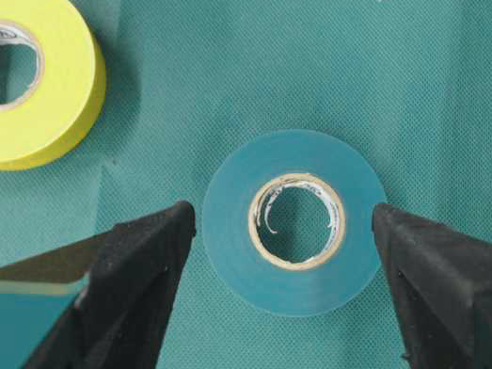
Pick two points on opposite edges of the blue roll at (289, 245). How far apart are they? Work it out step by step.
True size ≈ 7.0 cm
Edge pixels: (284, 314), (300, 129)
Size in the image = √((300 − 284)² + (314 − 129)²) = 186 px
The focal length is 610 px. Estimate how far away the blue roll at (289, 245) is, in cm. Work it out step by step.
Depth = focal length × true size / size in the image = 610 × 7.0 / 186 = 23.0 cm
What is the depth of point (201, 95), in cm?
25.2
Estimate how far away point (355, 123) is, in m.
0.256
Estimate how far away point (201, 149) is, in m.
0.249
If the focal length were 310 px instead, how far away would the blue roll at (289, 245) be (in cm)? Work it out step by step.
Depth = focal length × true size / size in the image = 310 × 7.0 / 186 = 11.7 cm
